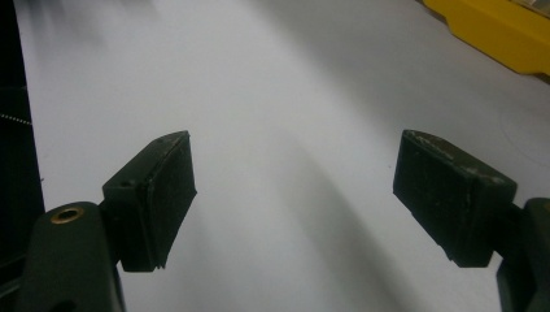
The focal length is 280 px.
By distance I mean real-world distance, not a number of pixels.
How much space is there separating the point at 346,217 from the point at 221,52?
0.158 meters

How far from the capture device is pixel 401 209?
0.139 metres

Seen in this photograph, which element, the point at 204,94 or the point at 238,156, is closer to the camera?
the point at 238,156

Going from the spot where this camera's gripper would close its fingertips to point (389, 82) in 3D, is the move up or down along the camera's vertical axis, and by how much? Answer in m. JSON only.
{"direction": "up", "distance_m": 0.053}

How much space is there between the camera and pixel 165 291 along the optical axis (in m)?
0.142

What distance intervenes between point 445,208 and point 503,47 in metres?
0.144

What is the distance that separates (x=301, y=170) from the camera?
0.524ft

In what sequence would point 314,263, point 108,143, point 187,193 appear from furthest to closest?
point 108,143 > point 314,263 > point 187,193

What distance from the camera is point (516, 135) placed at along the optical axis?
147 millimetres

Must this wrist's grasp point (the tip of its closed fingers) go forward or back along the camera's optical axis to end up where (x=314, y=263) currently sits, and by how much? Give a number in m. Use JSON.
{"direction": "forward", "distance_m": 0.023}

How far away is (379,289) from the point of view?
12.5cm

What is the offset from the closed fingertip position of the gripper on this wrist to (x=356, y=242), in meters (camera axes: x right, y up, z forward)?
(0.031, -0.035, 0.024)

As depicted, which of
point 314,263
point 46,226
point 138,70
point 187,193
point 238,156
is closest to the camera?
point 46,226

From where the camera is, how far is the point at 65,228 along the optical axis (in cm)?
6.3

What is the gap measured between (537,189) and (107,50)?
31.9cm

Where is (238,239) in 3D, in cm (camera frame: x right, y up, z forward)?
(-1.9, -4.4, 14.8)

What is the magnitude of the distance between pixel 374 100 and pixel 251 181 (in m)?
0.090

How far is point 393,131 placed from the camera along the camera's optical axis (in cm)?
16.1

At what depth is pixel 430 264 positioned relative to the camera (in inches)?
4.93

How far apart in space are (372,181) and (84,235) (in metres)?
0.128

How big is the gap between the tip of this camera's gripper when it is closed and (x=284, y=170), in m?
0.049

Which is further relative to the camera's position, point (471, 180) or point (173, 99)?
point (173, 99)

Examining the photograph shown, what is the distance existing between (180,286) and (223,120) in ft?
0.333

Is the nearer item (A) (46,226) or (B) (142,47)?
(A) (46,226)

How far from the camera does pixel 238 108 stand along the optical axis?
7.48 inches

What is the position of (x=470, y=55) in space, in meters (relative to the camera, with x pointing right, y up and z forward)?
(0.124, 0.064, 0.177)

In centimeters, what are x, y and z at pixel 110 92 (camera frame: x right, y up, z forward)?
(-13.0, 5.0, 22.3)
